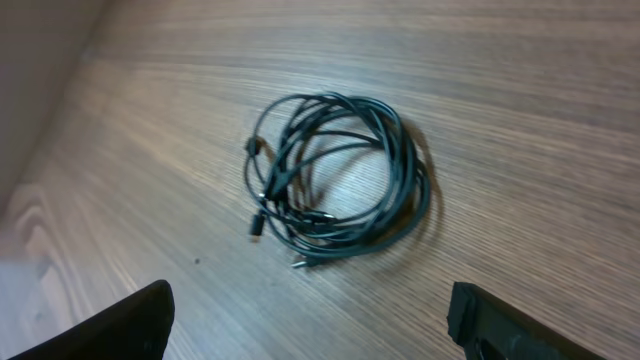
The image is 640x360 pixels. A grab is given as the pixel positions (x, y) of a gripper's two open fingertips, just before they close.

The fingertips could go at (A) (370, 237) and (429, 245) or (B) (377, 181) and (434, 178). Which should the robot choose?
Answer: B

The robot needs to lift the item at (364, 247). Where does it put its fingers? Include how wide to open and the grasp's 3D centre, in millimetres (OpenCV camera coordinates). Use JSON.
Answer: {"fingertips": [[265, 159], [324, 174]], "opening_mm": 69, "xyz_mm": [-21, -11, 282]}

